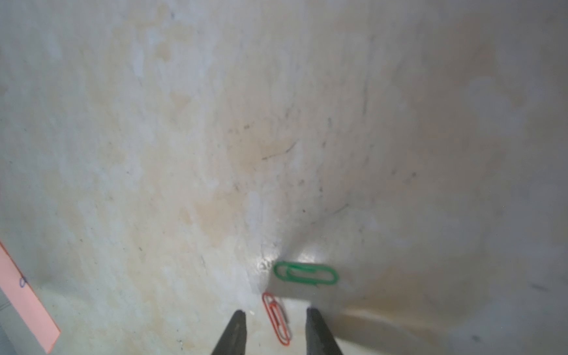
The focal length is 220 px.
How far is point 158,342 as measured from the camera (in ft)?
0.52

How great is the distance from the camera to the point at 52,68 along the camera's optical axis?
124 millimetres

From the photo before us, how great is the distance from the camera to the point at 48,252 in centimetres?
20.6

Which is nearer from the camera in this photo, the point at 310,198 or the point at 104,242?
the point at 310,198

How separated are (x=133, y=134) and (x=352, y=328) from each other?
13.0cm

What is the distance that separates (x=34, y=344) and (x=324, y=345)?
59.5cm

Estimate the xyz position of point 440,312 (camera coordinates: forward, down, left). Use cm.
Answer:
(6.9, 4.0, -5.0)

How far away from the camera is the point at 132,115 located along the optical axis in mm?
106

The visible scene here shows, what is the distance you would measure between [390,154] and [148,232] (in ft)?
0.43

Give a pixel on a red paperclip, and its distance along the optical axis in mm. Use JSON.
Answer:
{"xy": [276, 318], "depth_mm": 100}

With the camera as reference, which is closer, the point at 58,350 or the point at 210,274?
the point at 210,274

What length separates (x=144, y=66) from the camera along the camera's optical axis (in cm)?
9.5

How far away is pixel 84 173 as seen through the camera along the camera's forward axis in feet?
0.45

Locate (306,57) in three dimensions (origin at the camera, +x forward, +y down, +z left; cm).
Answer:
(6.8, -3.3, -0.7)

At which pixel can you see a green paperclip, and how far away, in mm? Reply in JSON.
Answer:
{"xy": [306, 272], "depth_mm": 86}

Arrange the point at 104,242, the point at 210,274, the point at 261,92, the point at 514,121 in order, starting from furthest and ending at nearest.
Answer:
the point at 104,242 → the point at 210,274 → the point at 261,92 → the point at 514,121

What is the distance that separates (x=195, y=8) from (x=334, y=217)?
8.3 centimetres

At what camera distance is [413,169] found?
63 mm

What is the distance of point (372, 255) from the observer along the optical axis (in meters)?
0.07
